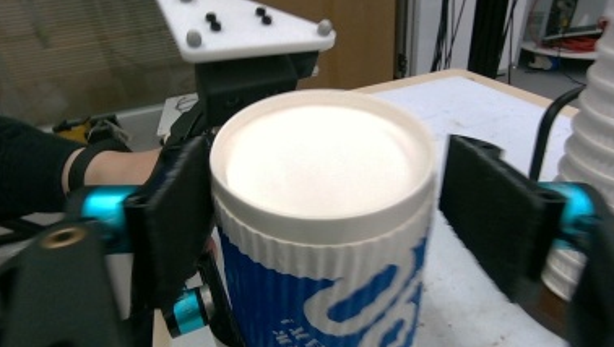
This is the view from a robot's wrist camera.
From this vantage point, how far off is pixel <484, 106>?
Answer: Estimated at 52.7 centimetres.
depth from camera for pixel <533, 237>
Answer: Its depth is about 7.2 centimetres.
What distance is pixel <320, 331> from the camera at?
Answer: 8.2 centimetres.
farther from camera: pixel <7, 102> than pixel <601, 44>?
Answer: yes
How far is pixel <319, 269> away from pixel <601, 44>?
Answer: They're about 19.7 centimetres apart.
